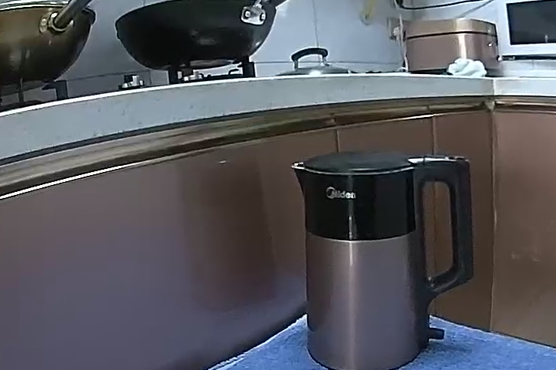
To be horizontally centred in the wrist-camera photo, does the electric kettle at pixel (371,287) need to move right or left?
Left.
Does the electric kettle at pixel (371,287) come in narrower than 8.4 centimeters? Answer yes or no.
No.
